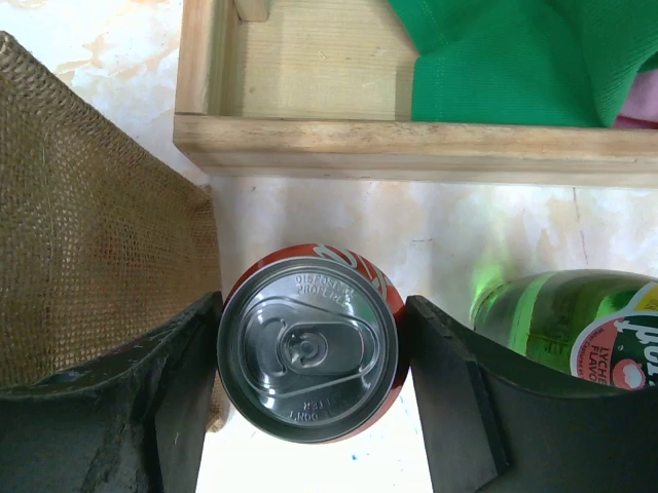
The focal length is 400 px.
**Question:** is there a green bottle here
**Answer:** Yes.

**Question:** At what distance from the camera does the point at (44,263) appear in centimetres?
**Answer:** 10.3 cm.

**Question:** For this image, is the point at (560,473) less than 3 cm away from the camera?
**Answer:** No.

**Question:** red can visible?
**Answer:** Yes.

